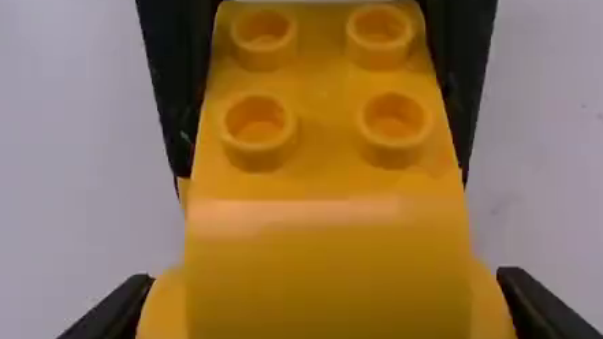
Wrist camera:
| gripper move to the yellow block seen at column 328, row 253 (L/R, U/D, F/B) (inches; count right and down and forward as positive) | [0.0, -1.2, -0.8] |
